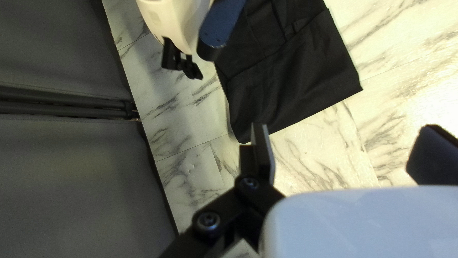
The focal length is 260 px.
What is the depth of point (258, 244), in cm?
10.0
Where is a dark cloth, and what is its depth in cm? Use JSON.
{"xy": [287, 71], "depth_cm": 53.4}
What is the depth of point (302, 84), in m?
0.52
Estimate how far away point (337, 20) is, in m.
0.52
